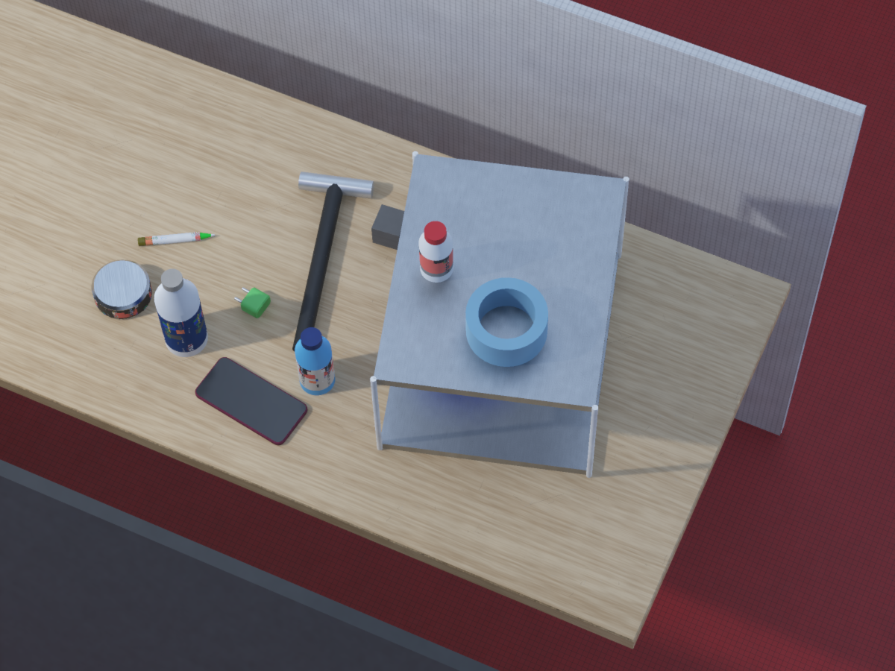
lens-to-phone at (251, 400) distance = 3.3 metres
the can at (121, 289) range from camera = 3.4 metres
dist the can at (121, 289) to the spot at pixel (201, 473) = 1.0 metres
line length the spot at pixel (167, 308) to the phone at (251, 400) = 0.2 metres
the cube at (387, 227)–the spot at pixel (421, 212) distance = 0.2 metres
the cube at (387, 227) z distance from camera = 3.4 metres
Distance (the spot at pixel (583, 342), the bottle at (180, 314)) = 0.6 metres
line length the spot at pixel (520, 449) to the spot at pixel (455, 154) = 0.8 metres
